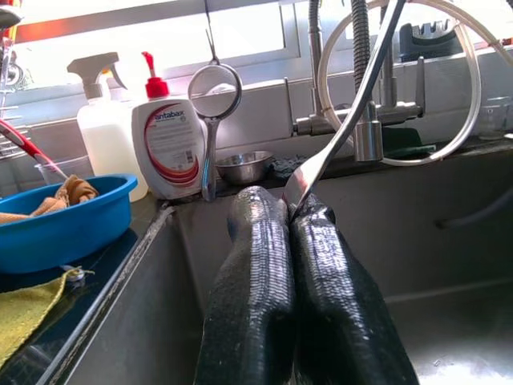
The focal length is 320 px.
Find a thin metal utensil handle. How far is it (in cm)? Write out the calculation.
Location: (212, 122)
Edge pixels: (208, 200), (212, 118)
Apparent size = sqrt((212 - 208)^2 + (200 - 118)^2) = 82 px
Real size ≈ 11.4 cm
Depth = focal length * real size / apparent size = 320 * 11.4 / 82 = 44.5 cm
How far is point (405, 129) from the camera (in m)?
0.477
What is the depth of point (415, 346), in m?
0.423
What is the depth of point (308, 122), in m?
0.440
